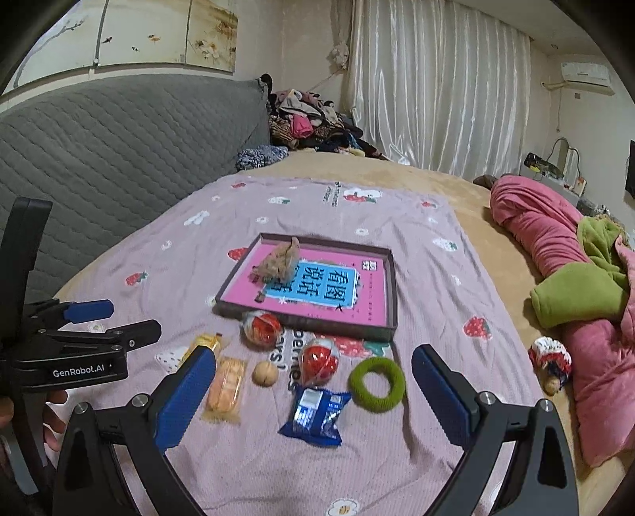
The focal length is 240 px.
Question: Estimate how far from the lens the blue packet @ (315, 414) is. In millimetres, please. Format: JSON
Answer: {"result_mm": 245}

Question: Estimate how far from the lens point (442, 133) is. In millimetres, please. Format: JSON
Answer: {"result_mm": 2028}

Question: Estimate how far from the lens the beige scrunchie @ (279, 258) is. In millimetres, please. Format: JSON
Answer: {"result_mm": 458}

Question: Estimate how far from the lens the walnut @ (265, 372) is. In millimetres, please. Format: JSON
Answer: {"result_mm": 294}

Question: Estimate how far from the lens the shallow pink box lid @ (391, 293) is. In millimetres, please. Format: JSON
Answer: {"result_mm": 441}

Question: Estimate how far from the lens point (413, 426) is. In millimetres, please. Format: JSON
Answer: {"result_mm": 238}

